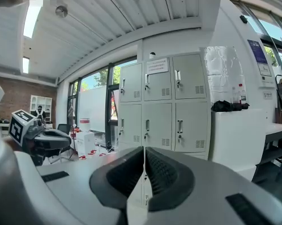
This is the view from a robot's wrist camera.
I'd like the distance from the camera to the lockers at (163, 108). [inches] The distance from the camera to the lockers at (163, 108) is 30.2 in.
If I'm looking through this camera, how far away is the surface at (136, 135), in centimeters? The surface at (136, 135) has a depth from the camera of 88.8 cm.
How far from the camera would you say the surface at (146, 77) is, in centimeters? The surface at (146, 77) lies at roughly 83.8 cm from the camera.
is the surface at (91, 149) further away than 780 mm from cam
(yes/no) Yes.
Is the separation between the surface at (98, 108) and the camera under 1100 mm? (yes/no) No.
